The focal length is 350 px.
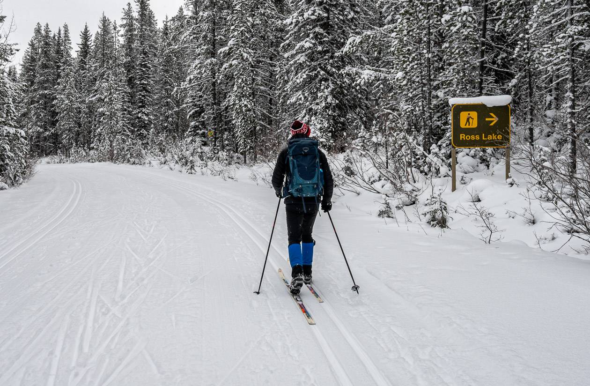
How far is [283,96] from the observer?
20.9 m

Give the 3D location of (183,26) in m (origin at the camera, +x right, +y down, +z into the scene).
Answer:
(-8.38, -12.45, 26.33)

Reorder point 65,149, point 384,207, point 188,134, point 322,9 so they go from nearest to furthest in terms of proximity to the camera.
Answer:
point 384,207 → point 322,9 → point 188,134 → point 65,149

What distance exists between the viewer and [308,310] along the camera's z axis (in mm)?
4086

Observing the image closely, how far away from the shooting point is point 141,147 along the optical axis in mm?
34094

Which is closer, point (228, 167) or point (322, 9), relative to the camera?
point (322, 9)

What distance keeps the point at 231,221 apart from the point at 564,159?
22.9 feet

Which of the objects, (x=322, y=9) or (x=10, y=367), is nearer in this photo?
(x=10, y=367)

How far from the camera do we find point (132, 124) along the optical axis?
3809 cm

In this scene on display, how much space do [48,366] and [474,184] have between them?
9.44 m

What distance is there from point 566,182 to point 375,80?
10897 millimetres

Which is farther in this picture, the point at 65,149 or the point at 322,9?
the point at 65,149

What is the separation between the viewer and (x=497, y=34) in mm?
13555

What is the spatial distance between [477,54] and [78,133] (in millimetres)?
52687

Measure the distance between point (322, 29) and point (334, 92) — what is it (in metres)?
3.11

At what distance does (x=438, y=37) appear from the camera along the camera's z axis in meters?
13.0

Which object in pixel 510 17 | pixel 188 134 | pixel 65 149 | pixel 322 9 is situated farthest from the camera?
pixel 65 149

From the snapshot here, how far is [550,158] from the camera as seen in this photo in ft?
18.2

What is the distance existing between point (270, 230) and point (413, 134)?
26.1 feet

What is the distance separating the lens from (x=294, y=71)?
59.7 ft

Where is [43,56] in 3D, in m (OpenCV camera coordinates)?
(-34.58, -18.79, 48.31)

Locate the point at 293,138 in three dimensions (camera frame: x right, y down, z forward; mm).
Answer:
(-15, -712, 4582)

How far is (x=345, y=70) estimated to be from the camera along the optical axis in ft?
49.9
